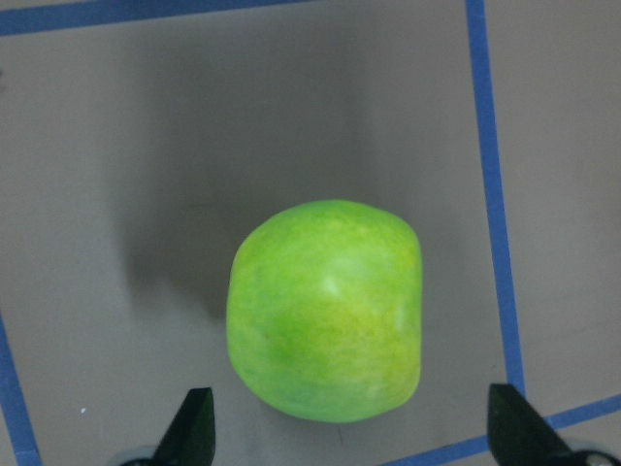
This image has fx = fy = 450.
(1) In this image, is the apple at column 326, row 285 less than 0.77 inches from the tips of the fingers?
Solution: no
